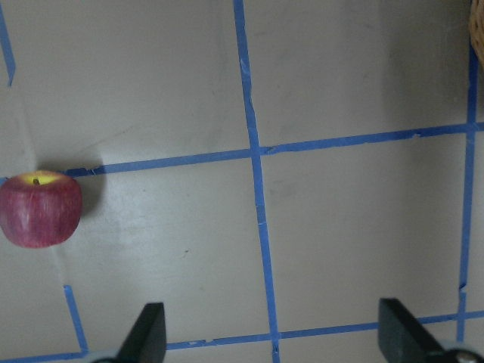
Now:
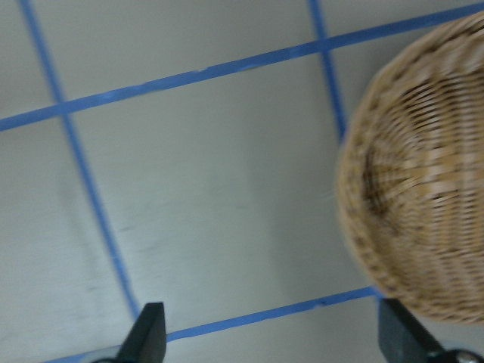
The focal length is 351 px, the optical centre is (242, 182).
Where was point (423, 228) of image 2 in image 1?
out of view
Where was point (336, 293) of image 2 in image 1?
[456, 124]
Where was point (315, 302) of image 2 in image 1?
[435, 129]
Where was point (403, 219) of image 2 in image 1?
out of view
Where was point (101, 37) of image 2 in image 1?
out of view
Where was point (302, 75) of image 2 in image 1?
out of view
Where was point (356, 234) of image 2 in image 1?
out of view
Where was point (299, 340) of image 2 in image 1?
[413, 166]
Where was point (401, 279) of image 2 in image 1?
out of view
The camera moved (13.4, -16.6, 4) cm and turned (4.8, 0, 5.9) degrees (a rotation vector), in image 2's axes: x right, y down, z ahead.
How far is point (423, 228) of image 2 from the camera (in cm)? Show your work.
In image 1: out of view, so can't triangulate
Estimated depth ≈ 31.8 cm
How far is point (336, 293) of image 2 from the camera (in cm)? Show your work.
In image 1: (456, 124)
Lens distortion: small
With the camera's turn undone = (456, 124) rotated by (-4.8, 0, -5.9) degrees = (448, 132)
Shift in y = 132 - 293 = -161 px
Pixels from centre = 132 - 182 = -50 px
Depth = (focal length * move down - pixels from centre * move ahead) / shift = (351 * (-16.6) - (-50) * 4) / (-161) = (-5826.6 - (-200)) / (-161) = -5626.6 / (-161) = 34.9 cm
